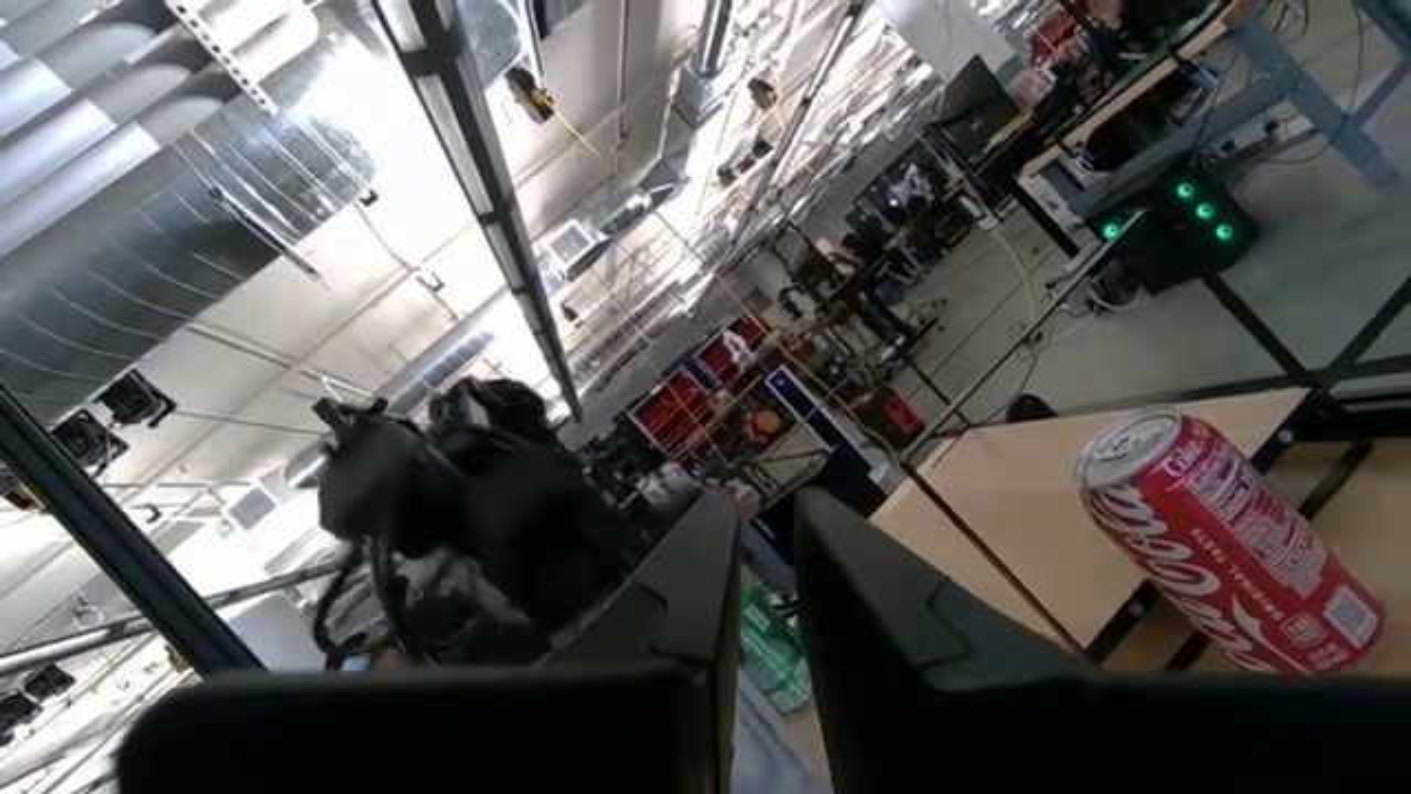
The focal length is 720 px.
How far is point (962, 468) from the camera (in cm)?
71.0
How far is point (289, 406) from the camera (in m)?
3.947
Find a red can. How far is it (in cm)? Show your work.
Position in the image: (1222, 543)
Edges: (1173, 602), (1280, 499)
Size in the image = √((1280 − 1173)² + (602 − 499)²) = 149 px
True size ≈ 6.2 cm
Distance = focal length × true size ÷ size in the image = 720 × 6.2 ÷ 149 = 30.0 cm
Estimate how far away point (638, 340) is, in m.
4.533
